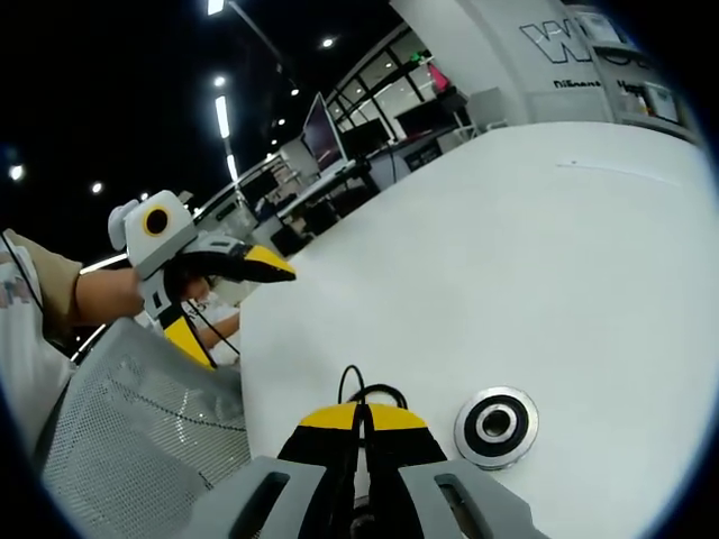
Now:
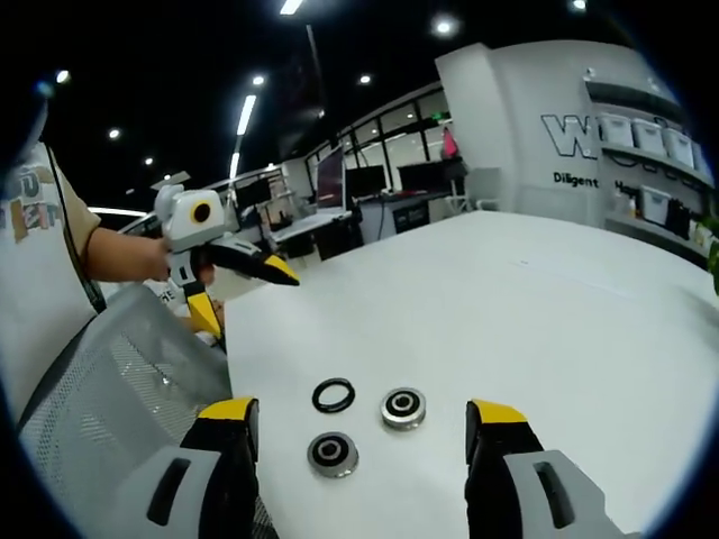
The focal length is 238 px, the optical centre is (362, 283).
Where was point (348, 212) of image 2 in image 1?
[351, 162]
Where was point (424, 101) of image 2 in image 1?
[397, 46]
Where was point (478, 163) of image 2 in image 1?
[473, 88]
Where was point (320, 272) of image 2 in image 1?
[338, 233]
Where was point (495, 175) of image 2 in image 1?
[496, 95]
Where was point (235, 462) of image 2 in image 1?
on the gripper
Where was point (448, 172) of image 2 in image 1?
[447, 105]
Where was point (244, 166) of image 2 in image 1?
[243, 165]
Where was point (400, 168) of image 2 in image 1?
[398, 117]
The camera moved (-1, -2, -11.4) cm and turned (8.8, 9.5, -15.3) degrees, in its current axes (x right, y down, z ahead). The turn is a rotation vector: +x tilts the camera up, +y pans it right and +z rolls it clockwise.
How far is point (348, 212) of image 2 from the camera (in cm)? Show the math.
In image 1: (351, 162)
Lens distortion: too large to triangulate
Estimated depth ≈ 72.1 cm
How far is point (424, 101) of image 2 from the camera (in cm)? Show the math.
In image 1: (397, 46)
Lens distortion: too large to triangulate
Estimated depth ≈ 242.7 cm
